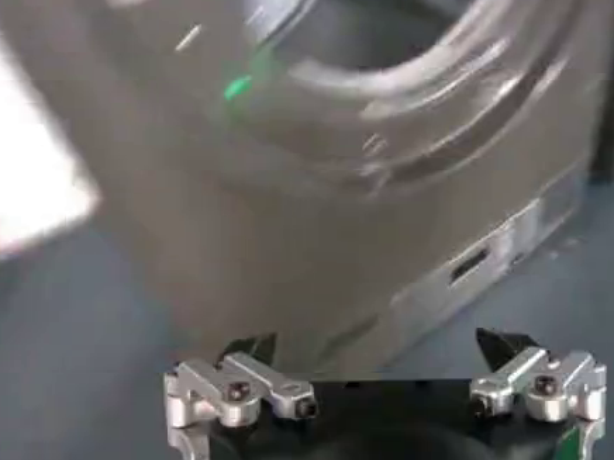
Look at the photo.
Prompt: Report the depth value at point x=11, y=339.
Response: 1.041 m.

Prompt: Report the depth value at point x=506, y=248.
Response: 0.686 m.

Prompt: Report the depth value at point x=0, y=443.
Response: 0.817 m.

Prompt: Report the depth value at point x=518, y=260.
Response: 0.728 m.

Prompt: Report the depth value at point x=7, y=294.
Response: 1.186 m.

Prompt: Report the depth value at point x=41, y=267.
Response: 1.237 m.

